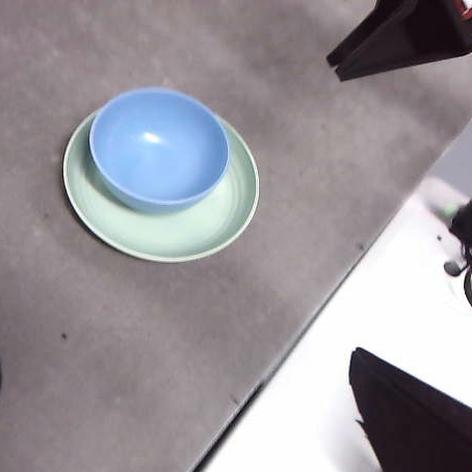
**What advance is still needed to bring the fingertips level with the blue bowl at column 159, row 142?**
422 mm

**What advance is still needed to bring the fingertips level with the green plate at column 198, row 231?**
351 mm

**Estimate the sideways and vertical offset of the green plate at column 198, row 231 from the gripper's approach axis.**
Right 20 mm, then down 79 mm

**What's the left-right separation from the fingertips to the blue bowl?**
Left 20 mm

